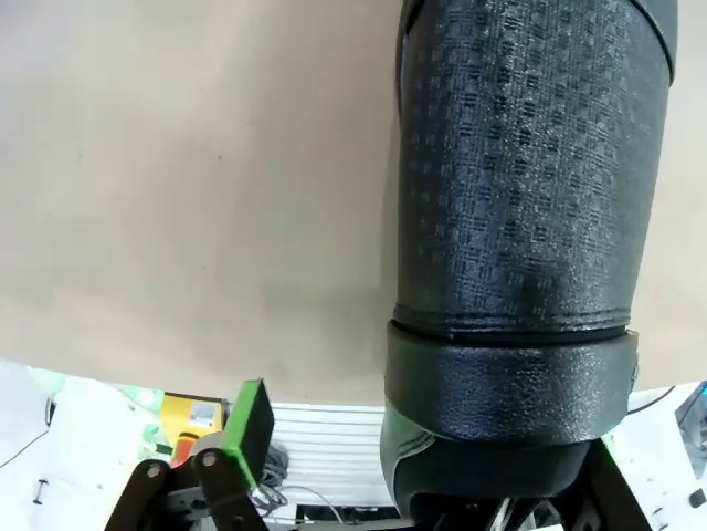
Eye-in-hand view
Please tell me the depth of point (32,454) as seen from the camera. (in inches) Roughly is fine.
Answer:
14
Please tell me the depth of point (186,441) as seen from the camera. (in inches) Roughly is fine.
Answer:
16
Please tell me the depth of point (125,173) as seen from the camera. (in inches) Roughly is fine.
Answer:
5
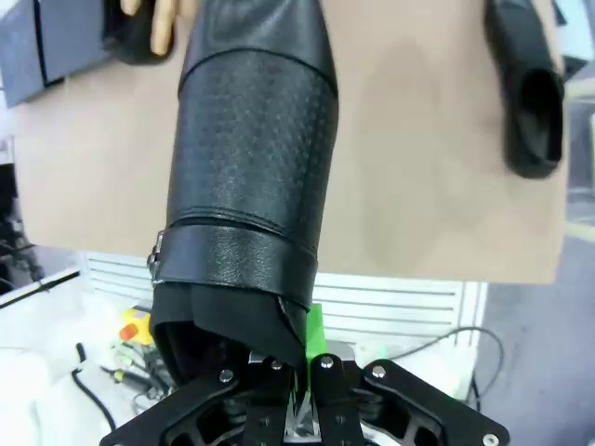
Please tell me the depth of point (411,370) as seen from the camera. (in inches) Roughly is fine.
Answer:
22
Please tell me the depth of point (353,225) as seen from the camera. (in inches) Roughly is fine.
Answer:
18
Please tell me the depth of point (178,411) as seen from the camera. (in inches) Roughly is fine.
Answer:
3
